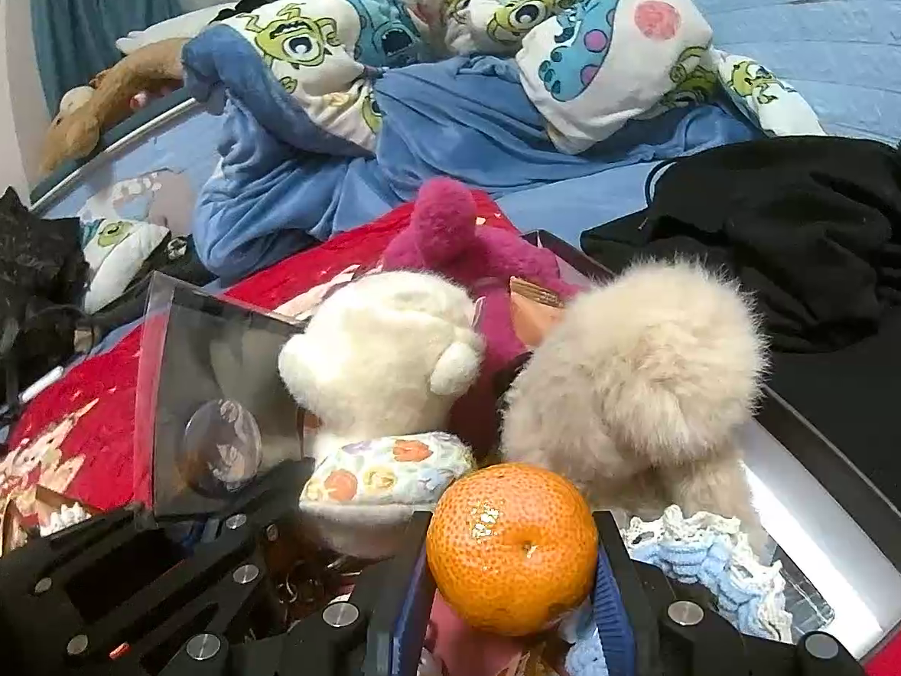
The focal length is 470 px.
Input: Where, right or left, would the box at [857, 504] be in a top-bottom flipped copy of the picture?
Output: right
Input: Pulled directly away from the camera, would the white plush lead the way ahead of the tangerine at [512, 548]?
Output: yes
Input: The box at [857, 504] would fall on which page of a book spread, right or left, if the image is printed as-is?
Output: right
